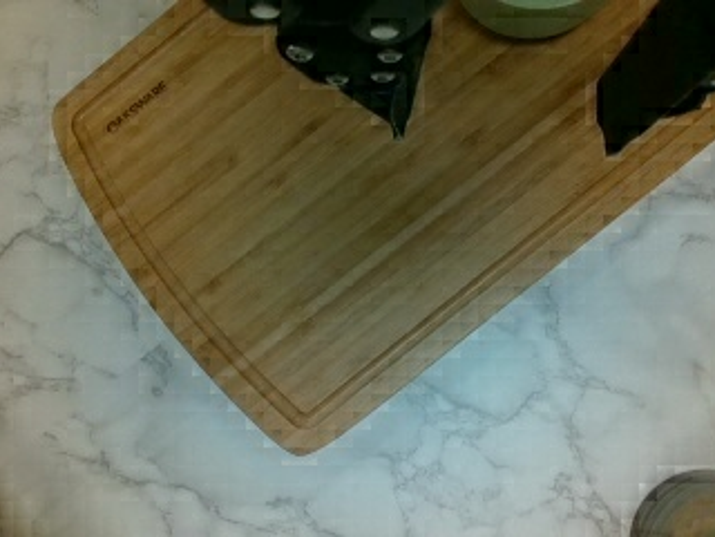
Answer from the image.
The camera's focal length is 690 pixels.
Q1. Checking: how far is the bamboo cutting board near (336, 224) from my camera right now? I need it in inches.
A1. 17.4 inches

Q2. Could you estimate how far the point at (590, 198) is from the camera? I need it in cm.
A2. 42.3 centimetres

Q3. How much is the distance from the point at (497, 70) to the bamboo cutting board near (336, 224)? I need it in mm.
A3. 143 millimetres

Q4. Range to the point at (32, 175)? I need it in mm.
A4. 486 millimetres

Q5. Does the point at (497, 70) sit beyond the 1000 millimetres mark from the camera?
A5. Nope

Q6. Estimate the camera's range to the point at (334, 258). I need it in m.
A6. 0.440 metres

